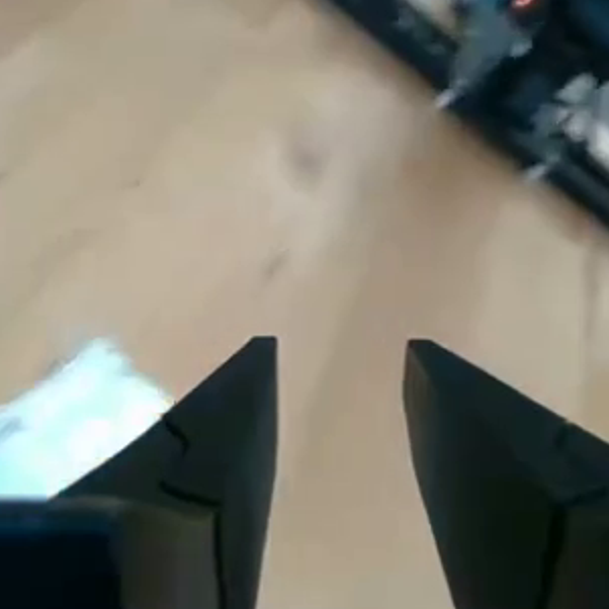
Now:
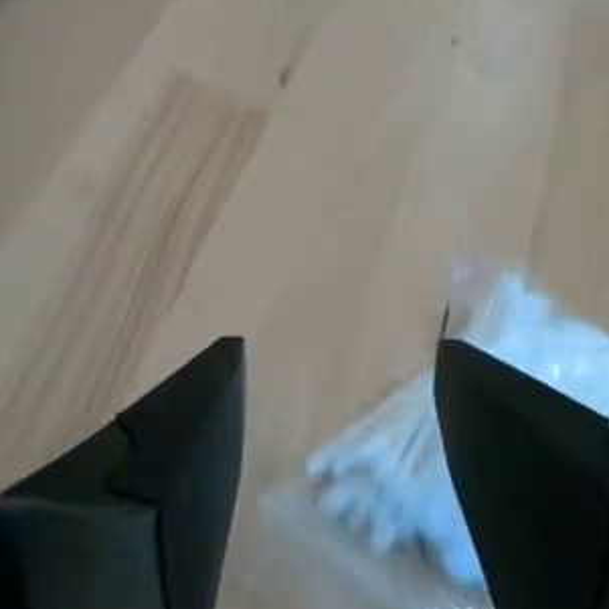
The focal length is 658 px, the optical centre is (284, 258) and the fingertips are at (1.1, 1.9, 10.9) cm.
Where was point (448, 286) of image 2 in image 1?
[57, 344]
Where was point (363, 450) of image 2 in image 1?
out of view
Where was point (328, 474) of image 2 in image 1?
out of view
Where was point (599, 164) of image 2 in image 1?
[215, 284]
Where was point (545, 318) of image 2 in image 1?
[114, 372]
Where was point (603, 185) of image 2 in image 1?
[212, 298]
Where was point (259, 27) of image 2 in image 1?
out of view
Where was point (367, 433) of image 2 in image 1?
out of view
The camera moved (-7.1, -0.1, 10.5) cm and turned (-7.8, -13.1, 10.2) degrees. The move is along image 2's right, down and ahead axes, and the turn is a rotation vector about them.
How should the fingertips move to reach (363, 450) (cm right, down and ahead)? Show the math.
In image 1: out of view, so can't triangulate
Estimated depth ≈ 15.2 cm
Right of the camera = (x − centre x) × depth ÷ focal length = (363 − 284) × 15.2 ÷ 658 = 1.8 cm
Down from the camera = (y − centre y) × depth ÷ focal length = (450 − 258) × 15.2 ÷ 658 = 4.4 cm
Offset = (right, down, depth) − fingertips = (1.8, 4.4, 15.2) − (1.1, 1.9, 10.9) = (0.7, 2.5, 4.3) cm
Between the fingers? no
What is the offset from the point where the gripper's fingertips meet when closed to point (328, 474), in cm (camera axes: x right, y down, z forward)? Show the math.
In image 1: out of view, so can't triangulate
Estimated depth ≈ 15.3 cm
Right of the camera = (x − centre x) × depth ÷ focal length = (328 − 284) × 15.3 ÷ 658 = 1.0 cm
Down from the camera = (y − centre y) × depth ÷ focal length = (474 − 258) × 15.3 ÷ 658 = 5.0 cm
Offset = (right, down, depth) − fingertips = (1.0, 5.0, 15.3) − (1.1, 1.9, 10.9) = (-0.1, 3.1, 4.4) cm
Between the fingers? no
